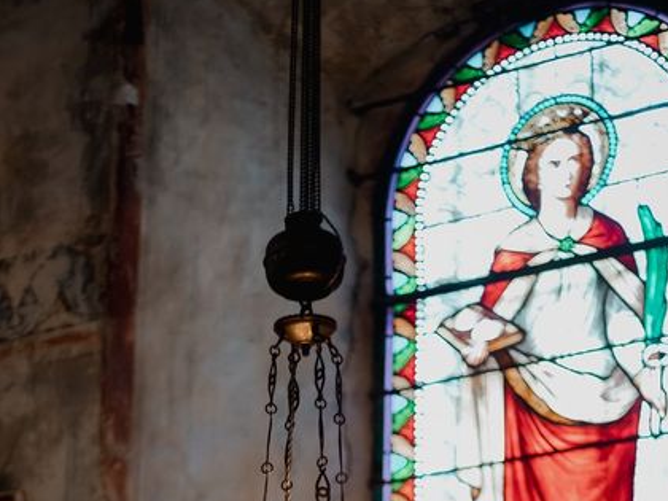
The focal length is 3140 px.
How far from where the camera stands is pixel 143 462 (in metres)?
9.57

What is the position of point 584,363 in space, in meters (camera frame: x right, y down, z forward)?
(0.80, 0.36, 10.05)

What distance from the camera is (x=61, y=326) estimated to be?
32.3 ft

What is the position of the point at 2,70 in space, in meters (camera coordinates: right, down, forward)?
(-1.10, -0.60, 10.43)

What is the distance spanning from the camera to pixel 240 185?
10374 millimetres

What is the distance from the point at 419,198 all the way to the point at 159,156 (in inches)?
43.3

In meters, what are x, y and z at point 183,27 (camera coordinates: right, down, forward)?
(-0.50, -0.74, 10.41)

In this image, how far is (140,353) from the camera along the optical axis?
974 cm

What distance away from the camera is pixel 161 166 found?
10080 millimetres

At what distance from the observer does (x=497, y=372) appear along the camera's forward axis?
33.6ft

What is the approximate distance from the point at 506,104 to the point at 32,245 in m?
1.78

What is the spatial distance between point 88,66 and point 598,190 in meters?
1.72

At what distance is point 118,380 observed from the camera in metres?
9.65

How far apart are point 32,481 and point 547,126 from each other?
2.21 m

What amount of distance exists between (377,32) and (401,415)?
1435mm

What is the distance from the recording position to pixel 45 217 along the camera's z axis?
10056 mm

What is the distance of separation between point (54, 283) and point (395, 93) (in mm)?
1727

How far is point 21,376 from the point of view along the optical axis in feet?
32.4
